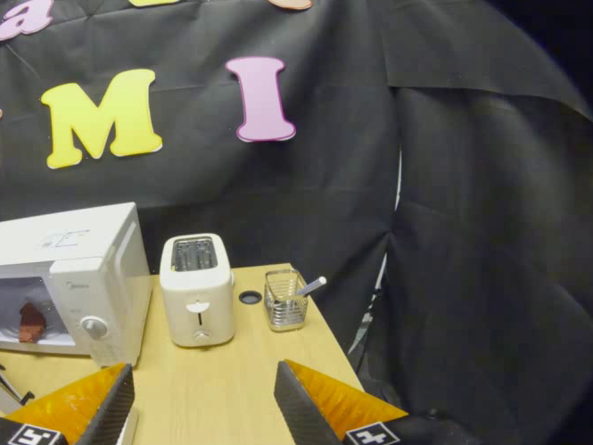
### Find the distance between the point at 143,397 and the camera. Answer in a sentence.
Measured from the camera, the point at 143,397 is 32.5cm away.

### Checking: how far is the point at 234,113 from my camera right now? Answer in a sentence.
In camera coordinates, the point at 234,113 has a depth of 74.2cm.

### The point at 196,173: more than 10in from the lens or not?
yes

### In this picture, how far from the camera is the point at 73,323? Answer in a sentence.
The camera is separated from the point at 73,323 by 30.1cm.

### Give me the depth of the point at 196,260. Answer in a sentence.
Seen from the camera, the point at 196,260 lies at a depth of 49.9cm.

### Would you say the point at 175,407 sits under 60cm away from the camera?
yes

